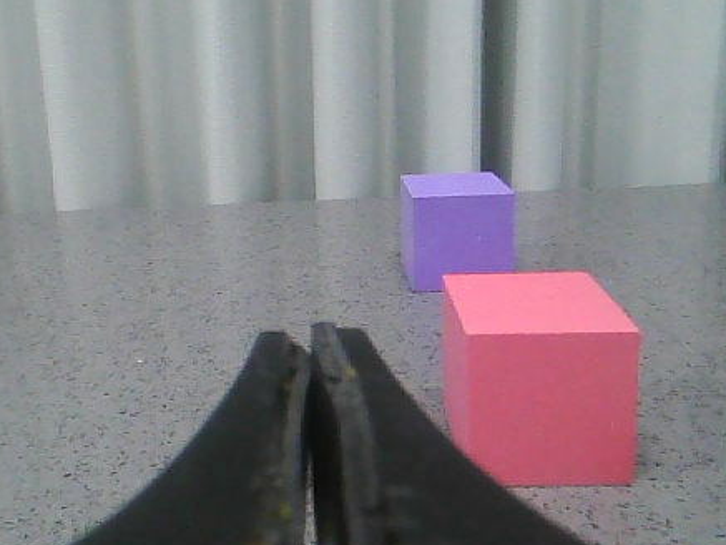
Q: From this vantage point, how far off is the point at (195, 274), in mm? Answer in a sentence.
A: The point at (195, 274) sits about 540 mm away.
Q: distance between the point at (623, 17) and the point at (598, 422), in mm? Tell me briefly.
A: Just about 519 mm.
Q: what depth is the point at (607, 519) at
I need it in mm. Tell me briefly.
A: Maybe 297 mm.
Q: Depth of the point at (623, 17) from the viewer, in mm? Tell me briefly.
A: Maybe 720 mm.
